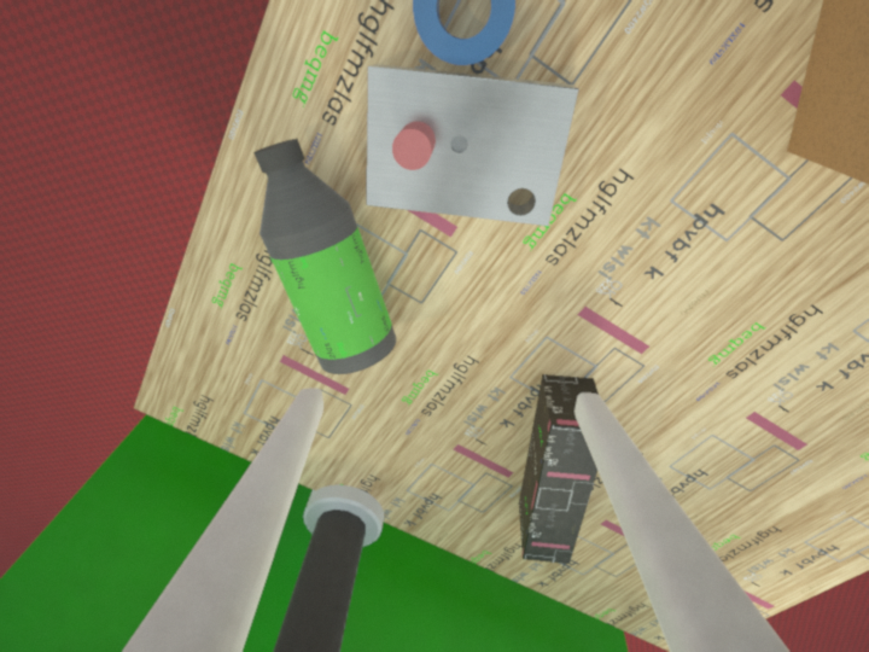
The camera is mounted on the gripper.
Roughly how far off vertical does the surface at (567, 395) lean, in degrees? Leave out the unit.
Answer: 0
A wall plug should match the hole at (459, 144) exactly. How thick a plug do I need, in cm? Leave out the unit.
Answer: 1
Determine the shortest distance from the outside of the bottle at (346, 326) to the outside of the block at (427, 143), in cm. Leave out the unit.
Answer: 1
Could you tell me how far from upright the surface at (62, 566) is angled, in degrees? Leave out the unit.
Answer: 0
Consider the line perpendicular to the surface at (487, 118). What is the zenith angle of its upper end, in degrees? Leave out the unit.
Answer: 0
